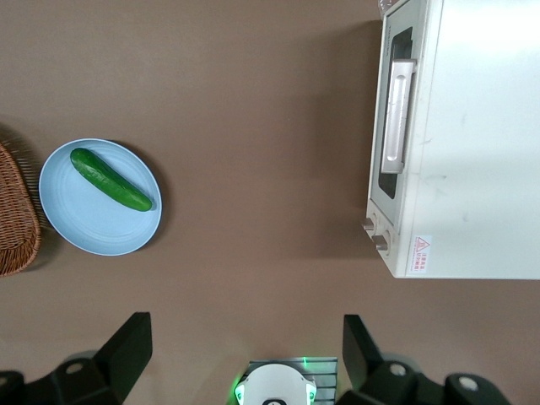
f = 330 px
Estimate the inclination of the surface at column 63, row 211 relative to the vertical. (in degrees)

72 deg

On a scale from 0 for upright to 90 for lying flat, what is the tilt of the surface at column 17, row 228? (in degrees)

86 deg

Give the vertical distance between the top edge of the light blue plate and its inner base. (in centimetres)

1.5 centimeters

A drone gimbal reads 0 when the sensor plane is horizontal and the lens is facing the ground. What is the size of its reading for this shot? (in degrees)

18 deg

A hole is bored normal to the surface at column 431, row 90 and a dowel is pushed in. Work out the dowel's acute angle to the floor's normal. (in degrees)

7 deg

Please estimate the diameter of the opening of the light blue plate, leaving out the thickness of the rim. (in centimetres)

21.3 centimeters

